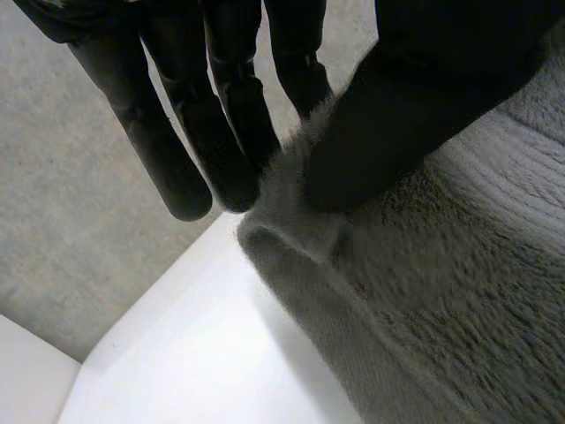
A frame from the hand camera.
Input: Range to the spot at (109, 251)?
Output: It's about 0.508 m away.
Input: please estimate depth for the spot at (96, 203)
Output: It's roughly 0.492 m from the lens.
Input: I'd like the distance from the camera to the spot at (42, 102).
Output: Close to 0.453 m.
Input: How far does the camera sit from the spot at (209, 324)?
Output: About 0.280 m.
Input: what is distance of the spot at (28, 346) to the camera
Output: 0.453 m.
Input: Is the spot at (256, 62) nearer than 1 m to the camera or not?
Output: Yes.
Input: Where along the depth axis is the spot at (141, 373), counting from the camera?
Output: Its depth is about 0.309 m.
